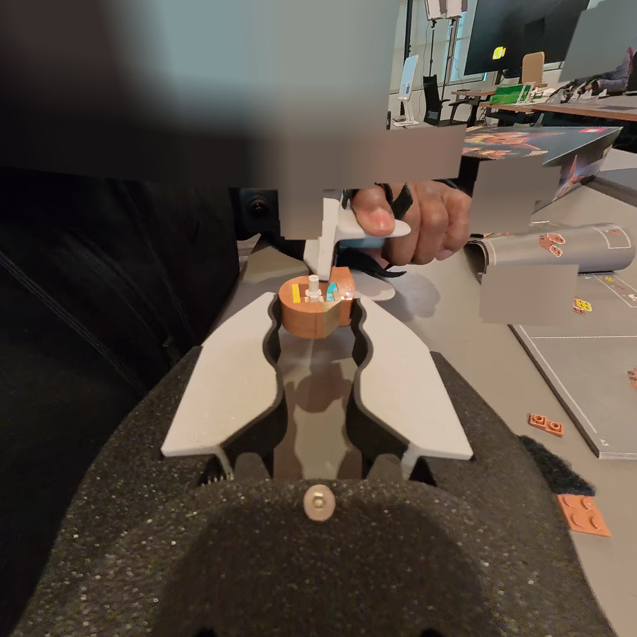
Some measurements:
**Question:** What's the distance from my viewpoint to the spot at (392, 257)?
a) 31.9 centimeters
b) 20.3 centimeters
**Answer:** b

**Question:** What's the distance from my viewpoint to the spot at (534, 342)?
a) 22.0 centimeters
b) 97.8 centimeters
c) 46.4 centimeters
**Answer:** a

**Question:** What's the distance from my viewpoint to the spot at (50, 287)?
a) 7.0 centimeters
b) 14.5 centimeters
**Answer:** b

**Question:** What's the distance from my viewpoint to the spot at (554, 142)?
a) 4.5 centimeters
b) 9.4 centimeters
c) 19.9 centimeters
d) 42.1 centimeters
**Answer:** d

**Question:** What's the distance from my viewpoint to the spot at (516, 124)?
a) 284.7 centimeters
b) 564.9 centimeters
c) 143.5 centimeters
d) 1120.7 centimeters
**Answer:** a

